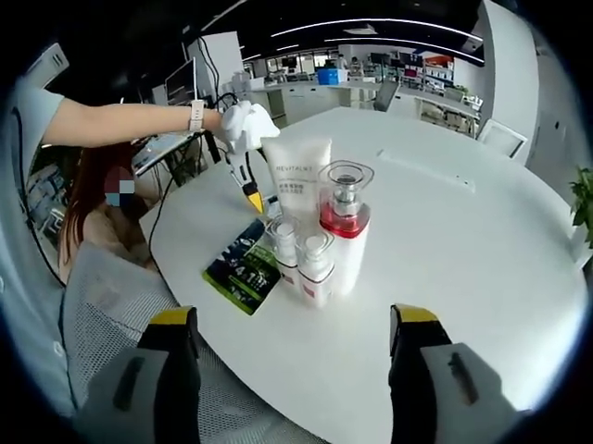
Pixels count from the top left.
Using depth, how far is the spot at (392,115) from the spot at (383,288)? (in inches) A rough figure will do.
Straight line: 38 in.
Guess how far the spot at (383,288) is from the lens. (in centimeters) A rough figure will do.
It's roughly 23 cm from the lens.
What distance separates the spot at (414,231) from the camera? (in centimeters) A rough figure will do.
Around 28 cm.
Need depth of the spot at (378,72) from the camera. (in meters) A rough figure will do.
Depth: 3.56 m.
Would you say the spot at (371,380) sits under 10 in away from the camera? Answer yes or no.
yes
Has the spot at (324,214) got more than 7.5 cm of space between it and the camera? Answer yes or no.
yes
